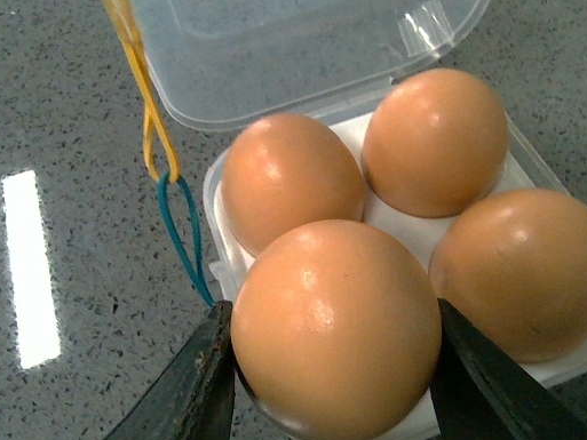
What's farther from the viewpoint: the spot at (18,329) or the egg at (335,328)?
the spot at (18,329)

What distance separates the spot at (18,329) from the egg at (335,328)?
about 133 mm

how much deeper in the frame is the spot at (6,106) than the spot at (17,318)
about 51 mm

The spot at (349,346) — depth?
about 75 mm

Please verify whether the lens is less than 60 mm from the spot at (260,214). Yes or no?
no

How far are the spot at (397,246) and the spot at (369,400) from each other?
about 29 mm

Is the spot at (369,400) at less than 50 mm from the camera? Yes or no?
no

